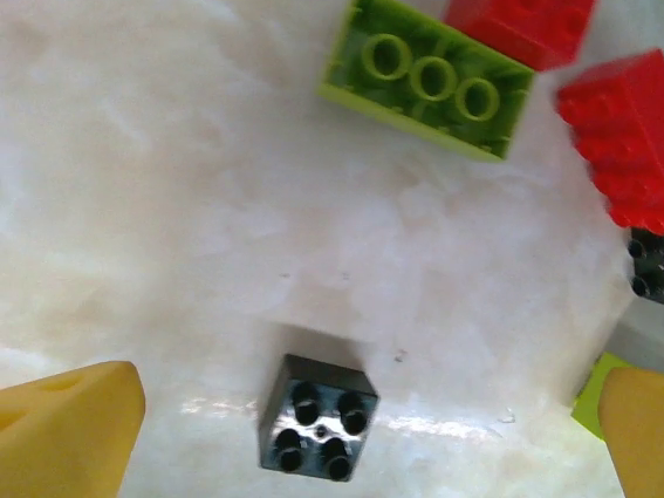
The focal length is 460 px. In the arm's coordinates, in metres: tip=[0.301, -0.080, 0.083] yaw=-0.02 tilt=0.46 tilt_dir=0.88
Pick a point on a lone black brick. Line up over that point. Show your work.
Lone black brick: at (319, 414)
Where the gripper would land: (310, 299)
Error right in the picture ~ -0.001 m
Error up in the picture ~ -0.031 m
Picture right, in the arm's axes = (cos(yaw), sin(yaw)) = (cos(-0.02), sin(-0.02)) = (1.000, -0.020)
Picture up, in the arm's axes = (-sin(yaw), cos(yaw)) = (0.020, 1.000)
Move = error right * picture right + error up * picture up = -0.001 * (1.000, -0.020) + (-0.031) * (0.020, 1.000) = (-0.002, -0.031) m
Goal = tip + move = (0.301, -0.080) + (-0.002, -0.031) = (0.299, -0.111) m
Length of the move = sqrt((-0.002)**2 + (-0.031)**2) = 0.031 m
Lined up to begin with (within 0.02 m)? 0.031 >= 0.02, so no
